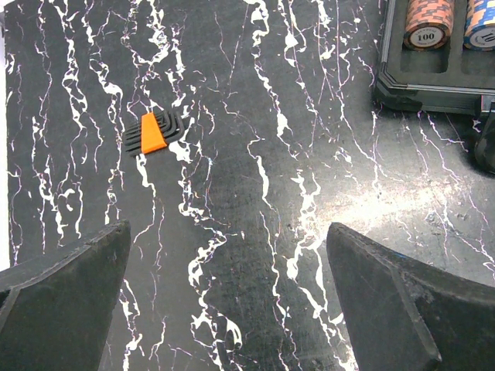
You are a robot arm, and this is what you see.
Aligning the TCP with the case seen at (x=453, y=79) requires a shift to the right.
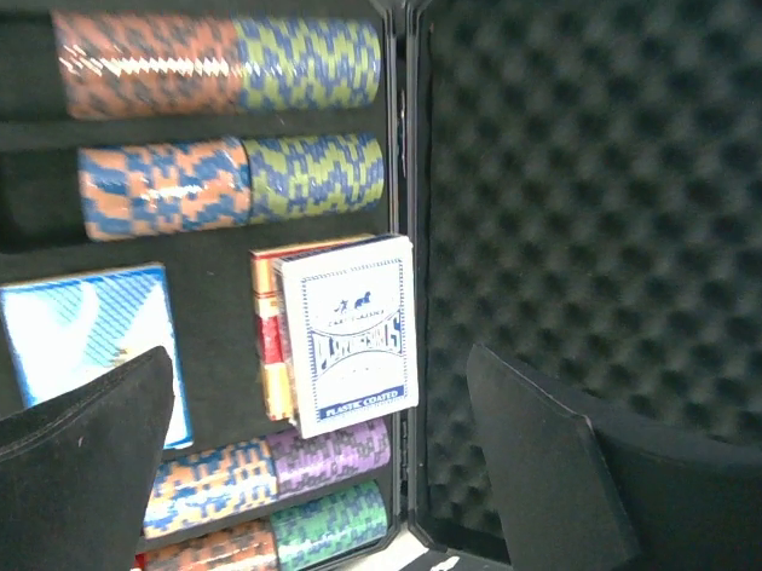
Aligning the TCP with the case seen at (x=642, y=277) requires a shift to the right.
